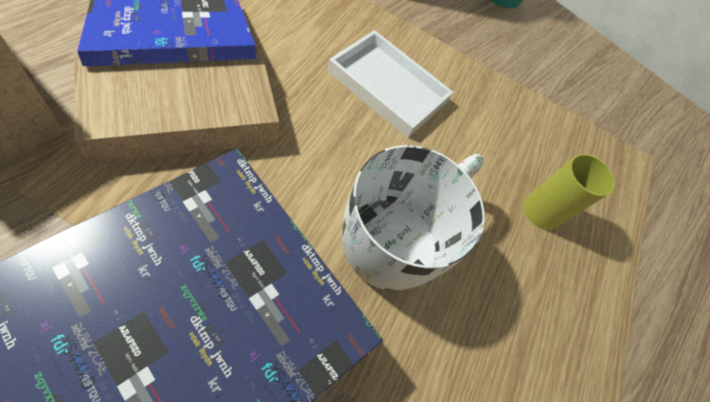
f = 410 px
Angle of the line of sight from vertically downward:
30 degrees
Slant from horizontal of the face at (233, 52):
72 degrees
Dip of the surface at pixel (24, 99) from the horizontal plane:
90 degrees
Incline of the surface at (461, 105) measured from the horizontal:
0 degrees
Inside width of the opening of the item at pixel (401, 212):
8 cm
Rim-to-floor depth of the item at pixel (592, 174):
6 cm
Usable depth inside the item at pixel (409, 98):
1 cm
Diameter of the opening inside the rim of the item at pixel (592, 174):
3 cm
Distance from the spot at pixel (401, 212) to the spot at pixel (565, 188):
11 cm
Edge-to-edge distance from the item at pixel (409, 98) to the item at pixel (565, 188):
10 cm
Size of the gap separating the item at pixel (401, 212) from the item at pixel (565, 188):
6 cm
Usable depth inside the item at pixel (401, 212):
6 cm
